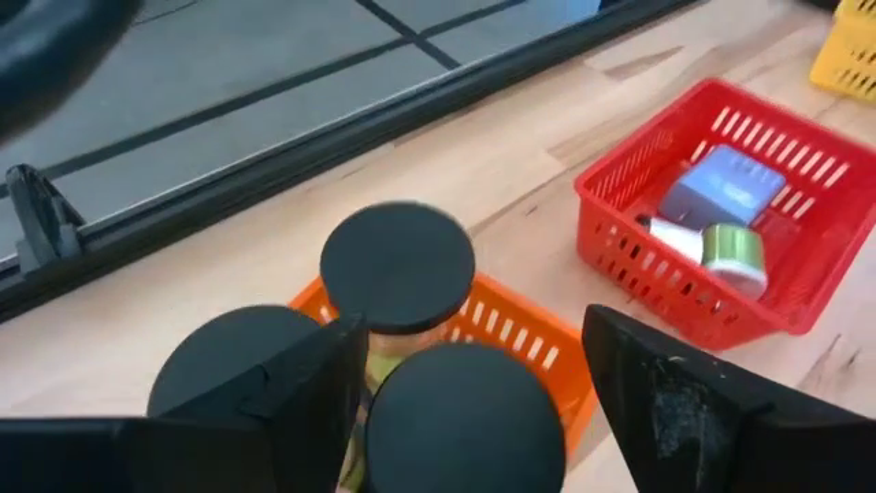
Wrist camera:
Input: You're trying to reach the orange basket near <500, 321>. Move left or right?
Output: right
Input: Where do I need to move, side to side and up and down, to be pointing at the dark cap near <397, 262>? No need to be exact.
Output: left by 1 in / up by 0 in
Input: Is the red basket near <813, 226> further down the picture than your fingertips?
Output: no
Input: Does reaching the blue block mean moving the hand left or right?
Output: right
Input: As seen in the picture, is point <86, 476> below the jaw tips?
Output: yes
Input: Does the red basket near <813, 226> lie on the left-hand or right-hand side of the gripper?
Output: right
